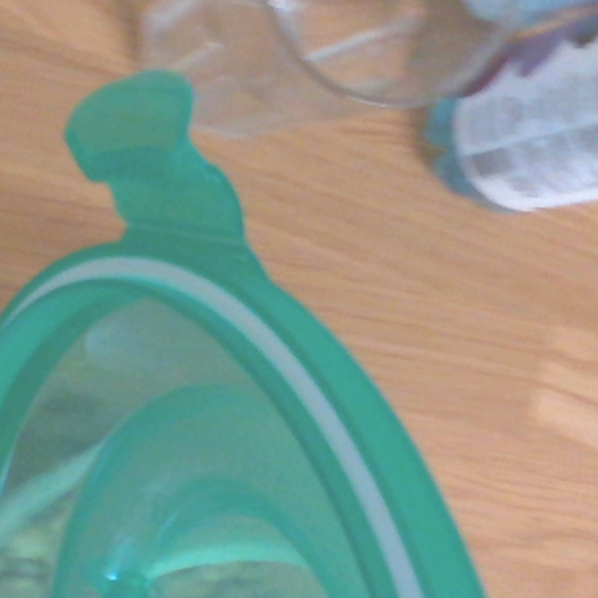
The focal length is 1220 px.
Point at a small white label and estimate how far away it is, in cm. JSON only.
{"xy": [542, 139], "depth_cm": 42.4}
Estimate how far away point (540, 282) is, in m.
0.520
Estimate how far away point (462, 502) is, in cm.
51.1
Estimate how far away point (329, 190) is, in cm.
48.5
